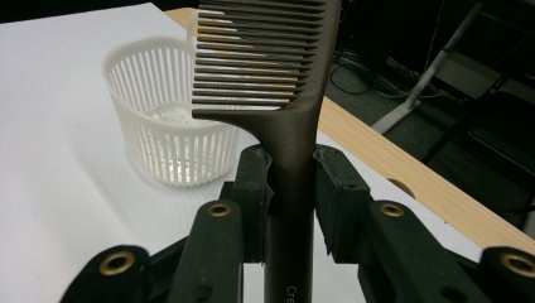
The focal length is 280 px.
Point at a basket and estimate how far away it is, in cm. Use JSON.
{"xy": [181, 147], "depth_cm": 21.8}
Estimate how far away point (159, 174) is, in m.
0.256
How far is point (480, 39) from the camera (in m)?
1.225
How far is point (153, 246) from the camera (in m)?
0.232
